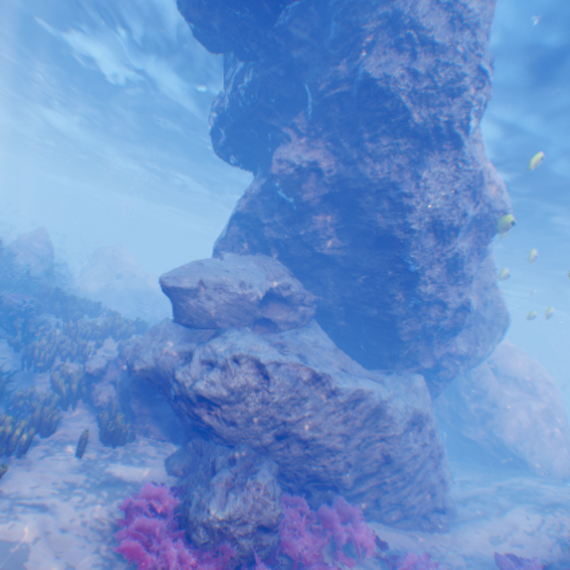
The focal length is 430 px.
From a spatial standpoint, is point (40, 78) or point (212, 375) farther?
point (40, 78)

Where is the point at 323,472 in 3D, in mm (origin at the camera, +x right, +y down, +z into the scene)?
(744, 3917, 9135)

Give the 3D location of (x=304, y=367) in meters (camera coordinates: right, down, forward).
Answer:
(0.34, 1.64, 8.70)

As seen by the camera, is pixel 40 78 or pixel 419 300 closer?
pixel 419 300

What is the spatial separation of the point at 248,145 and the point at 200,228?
48.0 meters

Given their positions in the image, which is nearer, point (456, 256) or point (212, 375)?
point (212, 375)

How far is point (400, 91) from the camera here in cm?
957

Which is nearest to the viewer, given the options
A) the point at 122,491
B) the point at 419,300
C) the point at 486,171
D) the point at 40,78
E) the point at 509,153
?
the point at 122,491

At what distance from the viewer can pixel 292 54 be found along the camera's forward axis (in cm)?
1013

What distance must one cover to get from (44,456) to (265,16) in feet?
33.2

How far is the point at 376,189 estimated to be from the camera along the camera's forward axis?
10432 mm

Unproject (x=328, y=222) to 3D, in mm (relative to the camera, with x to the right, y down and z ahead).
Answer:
(1079, -1638, 11375)

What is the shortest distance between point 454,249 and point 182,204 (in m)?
39.2

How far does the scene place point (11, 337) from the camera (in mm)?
11903

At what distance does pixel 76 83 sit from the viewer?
73.1ft

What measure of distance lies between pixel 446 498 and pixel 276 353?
767cm

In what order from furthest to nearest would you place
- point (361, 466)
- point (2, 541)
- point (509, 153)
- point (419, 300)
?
point (509, 153)
point (419, 300)
point (361, 466)
point (2, 541)

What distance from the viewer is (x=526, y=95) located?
13674 mm

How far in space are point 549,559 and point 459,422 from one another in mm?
7797

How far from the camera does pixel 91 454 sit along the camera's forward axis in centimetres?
876

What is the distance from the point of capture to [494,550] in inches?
398

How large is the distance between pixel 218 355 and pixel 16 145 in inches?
1829

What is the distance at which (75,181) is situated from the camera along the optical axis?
2092 inches
